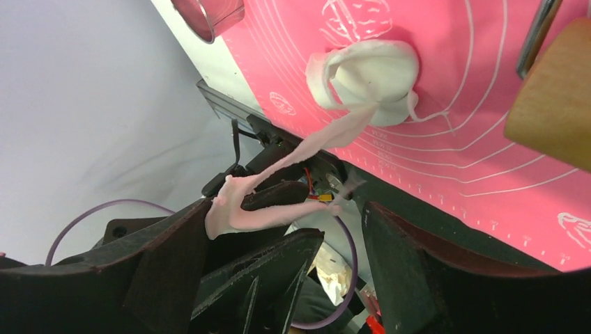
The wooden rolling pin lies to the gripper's right.
